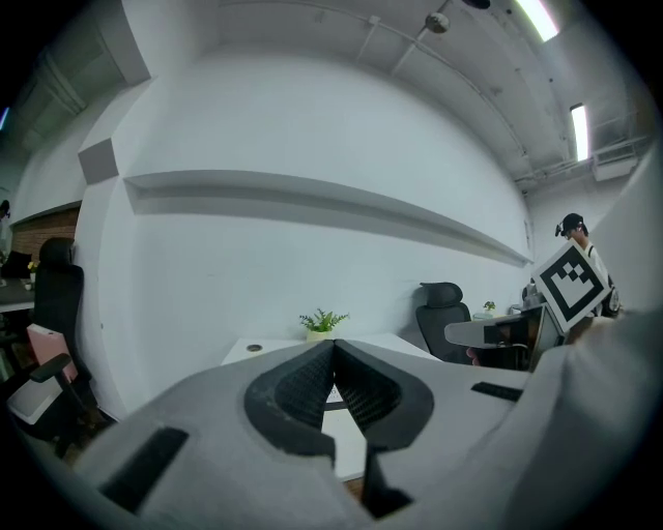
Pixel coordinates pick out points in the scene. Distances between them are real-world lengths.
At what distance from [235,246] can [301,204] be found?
0.384 m

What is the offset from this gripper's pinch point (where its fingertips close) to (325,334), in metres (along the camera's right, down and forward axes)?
(-0.034, 0.253, 0.523)

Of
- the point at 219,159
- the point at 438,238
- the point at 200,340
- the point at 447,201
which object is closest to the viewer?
the point at 219,159

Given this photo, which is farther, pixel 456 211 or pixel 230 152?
pixel 456 211

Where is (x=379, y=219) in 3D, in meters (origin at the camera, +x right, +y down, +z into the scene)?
(0.285, -0.260, 0.890)

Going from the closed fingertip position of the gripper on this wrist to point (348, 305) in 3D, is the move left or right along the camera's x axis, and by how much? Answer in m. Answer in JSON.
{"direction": "right", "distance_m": 0.080}

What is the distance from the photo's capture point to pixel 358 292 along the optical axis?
82.2 centimetres

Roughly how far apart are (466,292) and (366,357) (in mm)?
1617

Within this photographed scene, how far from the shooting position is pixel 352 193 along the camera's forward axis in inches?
28.27

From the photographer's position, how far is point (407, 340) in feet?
2.973

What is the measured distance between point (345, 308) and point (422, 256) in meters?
0.643

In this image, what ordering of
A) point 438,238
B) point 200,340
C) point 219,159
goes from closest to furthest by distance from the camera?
point 219,159 < point 200,340 < point 438,238

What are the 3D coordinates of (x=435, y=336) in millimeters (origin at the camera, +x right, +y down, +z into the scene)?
(545, 387, 687)

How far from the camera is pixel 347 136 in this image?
0.682 meters

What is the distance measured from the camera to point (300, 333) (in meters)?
0.720

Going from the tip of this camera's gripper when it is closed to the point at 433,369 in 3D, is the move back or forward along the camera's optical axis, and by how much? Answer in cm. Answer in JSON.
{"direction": "back", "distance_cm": 5.0}

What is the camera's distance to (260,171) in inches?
21.62

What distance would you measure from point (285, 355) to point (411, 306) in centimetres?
103.0

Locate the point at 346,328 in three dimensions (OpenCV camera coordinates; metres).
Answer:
(0.078, 0.347, 0.790)

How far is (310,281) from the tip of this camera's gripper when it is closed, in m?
0.651

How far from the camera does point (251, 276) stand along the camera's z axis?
2.200 feet

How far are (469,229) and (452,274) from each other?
40.1cm

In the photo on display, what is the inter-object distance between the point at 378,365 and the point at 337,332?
769 mm

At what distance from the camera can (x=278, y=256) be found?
0.712 m

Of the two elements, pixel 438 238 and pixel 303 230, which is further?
pixel 438 238

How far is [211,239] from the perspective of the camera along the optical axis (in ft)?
2.043
